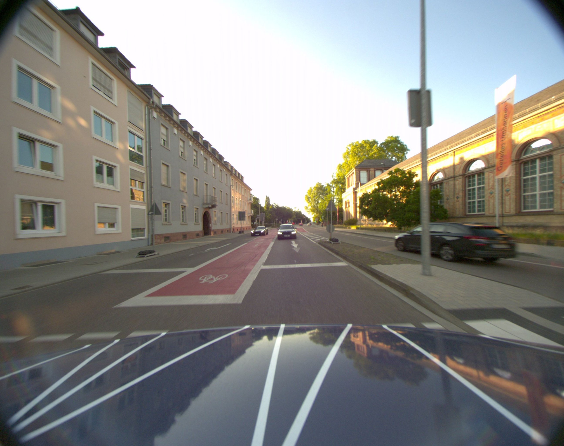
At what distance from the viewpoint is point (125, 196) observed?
1307cm

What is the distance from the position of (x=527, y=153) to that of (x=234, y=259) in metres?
24.8

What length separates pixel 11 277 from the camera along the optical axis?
6.91 meters

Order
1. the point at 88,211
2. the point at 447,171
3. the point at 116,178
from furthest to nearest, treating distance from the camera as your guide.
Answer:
the point at 447,171, the point at 116,178, the point at 88,211

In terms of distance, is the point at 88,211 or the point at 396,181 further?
the point at 396,181

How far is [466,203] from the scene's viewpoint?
21.8 meters

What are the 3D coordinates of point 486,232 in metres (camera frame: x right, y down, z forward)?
(6.35, 0.24, 6.17)

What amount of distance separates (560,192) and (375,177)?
37.4m

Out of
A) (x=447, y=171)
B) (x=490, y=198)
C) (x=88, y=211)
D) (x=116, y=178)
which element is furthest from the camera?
(x=447, y=171)

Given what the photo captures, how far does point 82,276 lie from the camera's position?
275 inches

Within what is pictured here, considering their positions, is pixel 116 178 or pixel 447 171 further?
pixel 447 171

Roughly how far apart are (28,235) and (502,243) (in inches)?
670

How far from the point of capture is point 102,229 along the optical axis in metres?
11.6

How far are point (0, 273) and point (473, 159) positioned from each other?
34324 millimetres

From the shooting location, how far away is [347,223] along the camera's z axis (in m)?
46.0

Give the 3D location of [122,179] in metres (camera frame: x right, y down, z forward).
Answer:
(-10.44, -2.97, 12.90)

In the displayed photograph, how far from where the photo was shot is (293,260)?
885cm

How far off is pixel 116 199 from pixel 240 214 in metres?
22.0

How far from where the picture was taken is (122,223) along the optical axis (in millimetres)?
12775

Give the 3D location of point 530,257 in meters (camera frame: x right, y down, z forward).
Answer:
(6.86, 0.90, 5.49)

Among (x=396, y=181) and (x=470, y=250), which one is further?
(x=396, y=181)

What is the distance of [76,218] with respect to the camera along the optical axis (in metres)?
9.94

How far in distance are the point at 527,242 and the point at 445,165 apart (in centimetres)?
2418
